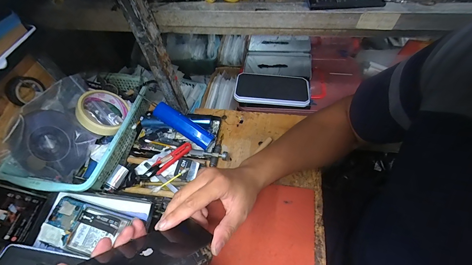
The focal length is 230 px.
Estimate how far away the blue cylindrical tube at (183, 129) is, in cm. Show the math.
Edges: (155, 107), (211, 144)
True span parallel to the image plane ~ 13.7 cm
Span in pixels = sqrt((211 - 155)**2 + (144 - 107)**2) = 67 px
Distance = focal length * true span / span in pixels = 230 * 13.7 / 67 = 47.0 cm
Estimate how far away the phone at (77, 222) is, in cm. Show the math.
Edges: (33, 246), (132, 218)
True span parallel to the image plane ~ 15.7 cm
Span in pixels = sqrt((132 - 33)**2 + (246 - 218)**2) = 103 px
Distance = focal length * true span / span in pixels = 230 * 15.7 / 103 = 35.1 cm
